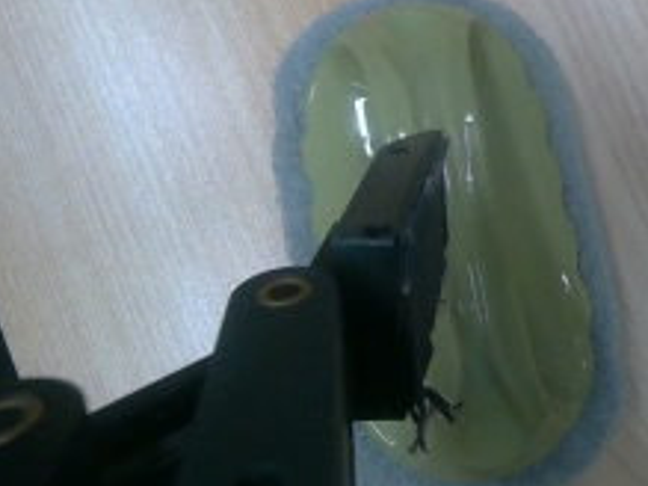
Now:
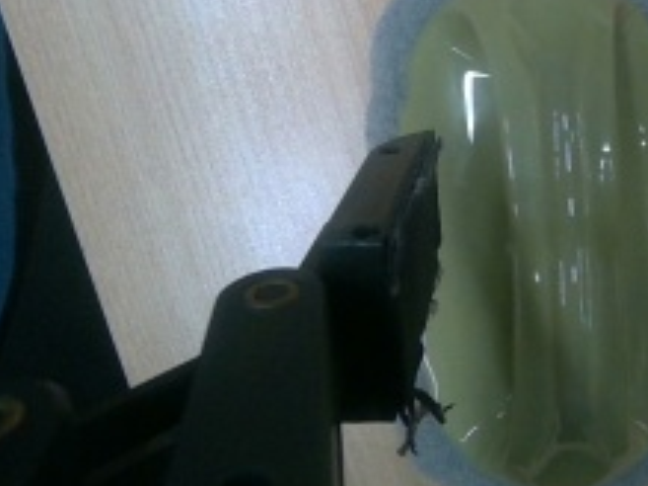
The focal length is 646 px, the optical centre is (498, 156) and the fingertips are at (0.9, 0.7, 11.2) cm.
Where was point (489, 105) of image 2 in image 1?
[376, 123]
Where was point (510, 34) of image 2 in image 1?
[388, 54]
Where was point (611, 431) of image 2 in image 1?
[529, 405]
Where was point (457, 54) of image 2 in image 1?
[346, 86]
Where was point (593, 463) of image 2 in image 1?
[516, 435]
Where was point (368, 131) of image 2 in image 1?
[275, 167]
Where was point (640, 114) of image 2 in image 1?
[512, 116]
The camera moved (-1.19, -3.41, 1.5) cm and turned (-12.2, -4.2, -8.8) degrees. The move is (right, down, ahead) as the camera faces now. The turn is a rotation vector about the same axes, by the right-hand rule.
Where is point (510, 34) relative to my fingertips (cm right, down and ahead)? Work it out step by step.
Match in image 1: (388, 54)
Lens distortion: small
With the camera's turn undone = (388, 54) rotated by (12.2, 4.2, 8.8) degrees = (460, -105)
Disparity in y = -105 - 34 = -139 px
Pixels from centre = -105 - 156 = -261 px
Depth = (focal length * move down - pixels from centre * move ahead) / disparity = (646 * (-3.41) - (-261) * 1.5) / (-139) = (-2202.86 - (-391.5)) / (-139) = -1811.36 / (-139) = 13.0 cm
Right of the camera = (x - centre x) * depth / focal length = (510 - 498) * 13.0 / 646 = 0.2 cm
Down from the camera = (y - centre y) * depth / focal length = (34 - 156) * 13.0 / 646 = -2.5 cm
From the fingertips = (right, down, depth) - fingertips = (0.2, -2.5, 13.0) - (0.9, 0.7, 11.2) = (-0.7, -3.2, 1.8) cm
Is that point where the fingertips would close? no
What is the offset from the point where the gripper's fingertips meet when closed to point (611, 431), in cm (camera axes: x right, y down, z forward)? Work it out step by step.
Match in image 1: (529, 405)
Lens distortion: small
With the camera's turn undone = (529, 405) rotated by (12.2, 4.2, 8.8) degrees = (547, 263)
Disparity in y = 263 - 431 = -168 px
Pixels from centre = 263 - 156 = 107 px
Depth = (focal length * move down - pixels from centre * move ahead) / disparity = (646 * (-3.41) - 107 * 1.5) / (-168) = (-2202.86 - 160.5) / (-168) = -2363.36 / (-168) = 14.1 cm
Right of the camera = (x - centre x) * depth / focal length = (611 - 498) * 14.1 / 646 = 2.5 cm
Down from the camera = (y - centre y) * depth / focal length = (431 - 156) * 14.1 / 646 = 6.0 cm
From the fingertips = (right, down, depth) - fingertips = (2.5, 6.0, 14.1) - (0.9, 0.7, 11.2) = (1.6, 5.3, 2.9) cm
Is that point where the fingertips would close? no
